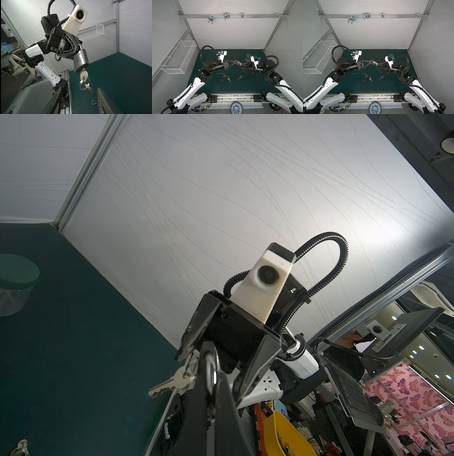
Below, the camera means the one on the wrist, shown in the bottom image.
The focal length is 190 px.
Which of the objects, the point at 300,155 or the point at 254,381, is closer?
the point at 254,381

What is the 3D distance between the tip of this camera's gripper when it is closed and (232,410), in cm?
2.8

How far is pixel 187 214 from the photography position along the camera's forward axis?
674 millimetres

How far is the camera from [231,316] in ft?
0.736

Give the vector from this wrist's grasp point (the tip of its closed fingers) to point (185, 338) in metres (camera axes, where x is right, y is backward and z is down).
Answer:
(-0.031, -0.090, 0.001)

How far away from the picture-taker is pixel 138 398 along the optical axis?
50.9 cm

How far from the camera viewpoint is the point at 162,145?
627 mm

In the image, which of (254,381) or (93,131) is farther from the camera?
(93,131)

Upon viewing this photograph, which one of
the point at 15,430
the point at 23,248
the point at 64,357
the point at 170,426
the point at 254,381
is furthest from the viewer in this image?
the point at 23,248

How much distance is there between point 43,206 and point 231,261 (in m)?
0.701

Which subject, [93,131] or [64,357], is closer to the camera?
[64,357]

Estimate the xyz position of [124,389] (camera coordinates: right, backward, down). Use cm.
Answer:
(-27.7, -49.4, 26.0)

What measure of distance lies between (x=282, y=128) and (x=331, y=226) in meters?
0.324

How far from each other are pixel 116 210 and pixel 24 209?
0.915 ft

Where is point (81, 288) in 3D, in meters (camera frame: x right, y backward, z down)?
(-0.484, -0.583, 0.011)

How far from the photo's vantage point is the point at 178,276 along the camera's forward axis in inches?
28.94

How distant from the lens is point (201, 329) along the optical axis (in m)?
0.191

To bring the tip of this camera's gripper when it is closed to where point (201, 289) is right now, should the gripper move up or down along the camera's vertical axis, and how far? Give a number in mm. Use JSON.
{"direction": "up", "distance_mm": 34}

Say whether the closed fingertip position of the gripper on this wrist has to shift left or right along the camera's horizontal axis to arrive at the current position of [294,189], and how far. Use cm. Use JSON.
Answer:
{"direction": "right", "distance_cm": 22.3}

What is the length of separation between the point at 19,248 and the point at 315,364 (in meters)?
0.862

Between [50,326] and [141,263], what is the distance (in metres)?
0.357

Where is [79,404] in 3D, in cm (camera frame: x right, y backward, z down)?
(-32.6, -39.7, 24.4)

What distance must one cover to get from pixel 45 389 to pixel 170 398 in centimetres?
32.1

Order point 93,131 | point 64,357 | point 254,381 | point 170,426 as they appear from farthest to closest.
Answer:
point 93,131 > point 64,357 > point 254,381 > point 170,426

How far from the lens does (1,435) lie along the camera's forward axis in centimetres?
28.7

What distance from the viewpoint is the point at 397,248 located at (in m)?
0.656

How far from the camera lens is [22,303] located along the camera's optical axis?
38.9cm
